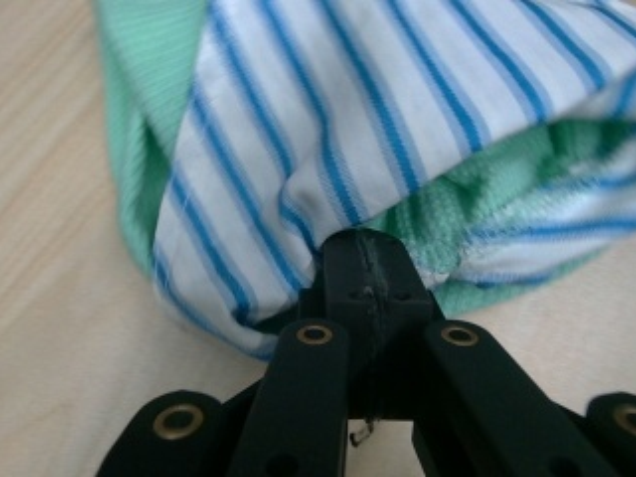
From where this photo was taken, how far away is the point at x=346, y=128?
about 0.089 metres

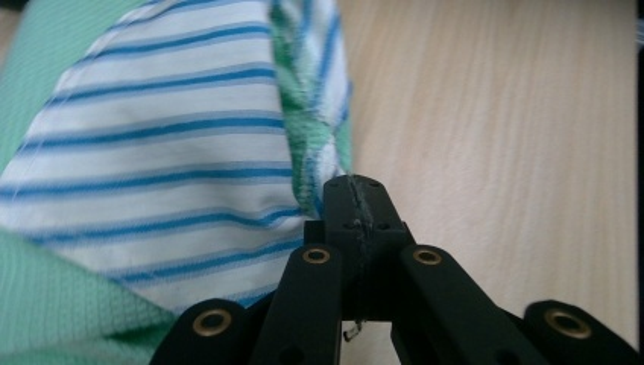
From where this photo was taken, how far away is the point at x=599, y=98?
about 0.161 metres

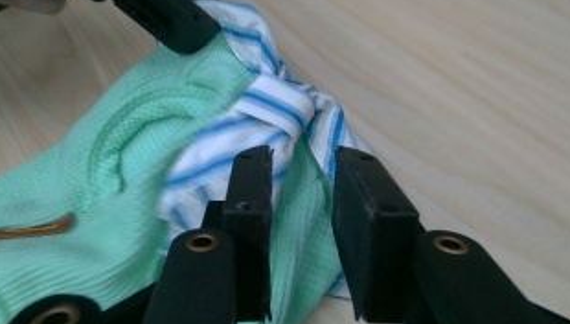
From where this photo was taken, how far away is the point at x=293, y=312?
about 0.143 metres

